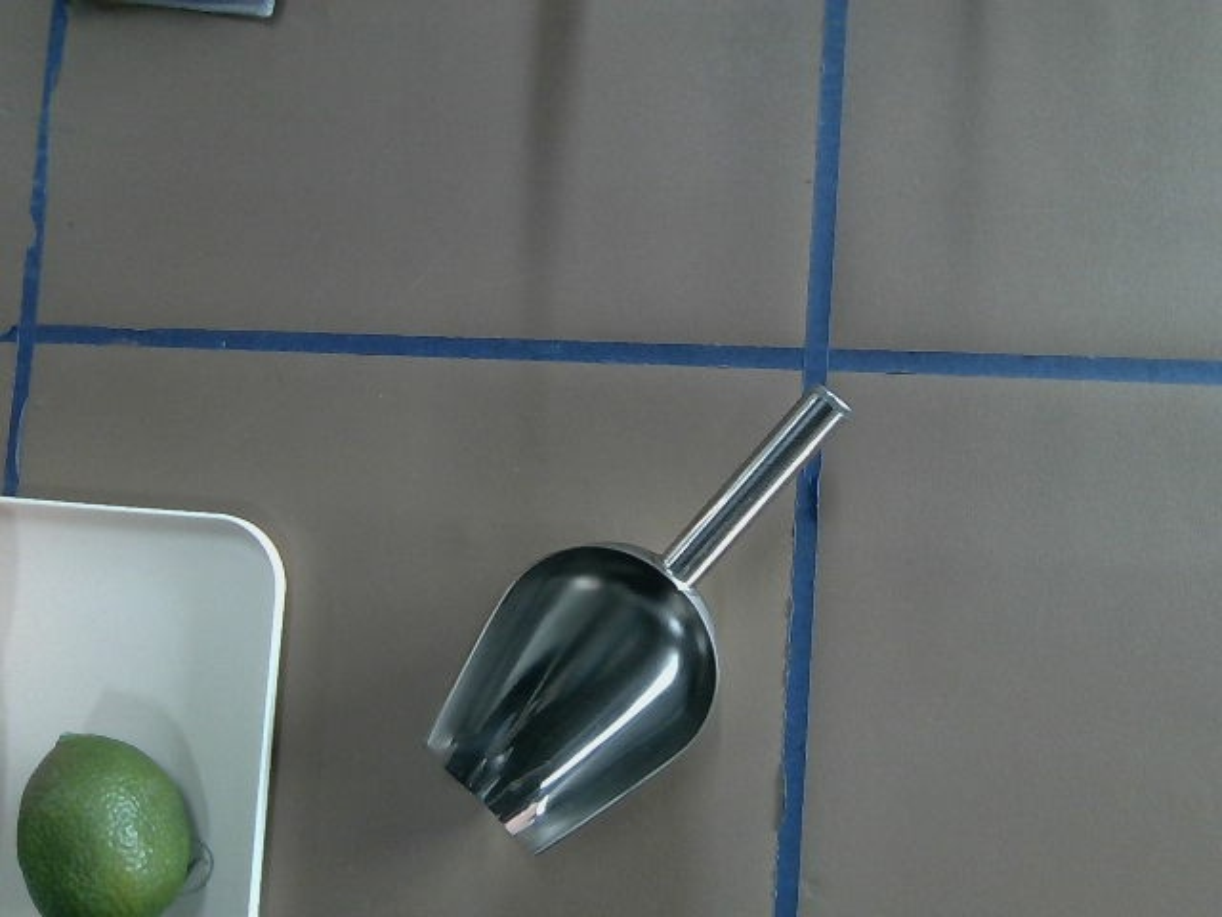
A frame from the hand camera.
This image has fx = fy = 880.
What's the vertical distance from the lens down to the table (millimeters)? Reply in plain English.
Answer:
The camera is at 402 mm.
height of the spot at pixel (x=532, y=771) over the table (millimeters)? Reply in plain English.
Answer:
Its height is 24 mm.
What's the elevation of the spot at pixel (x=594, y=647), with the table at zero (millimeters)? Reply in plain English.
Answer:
It's 37 mm up.
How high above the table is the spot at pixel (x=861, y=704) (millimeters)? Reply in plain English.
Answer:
It's 0 mm up.
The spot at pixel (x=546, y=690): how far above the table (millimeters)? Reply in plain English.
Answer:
It's 33 mm up.
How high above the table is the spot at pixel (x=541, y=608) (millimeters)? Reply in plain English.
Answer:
Its height is 39 mm.
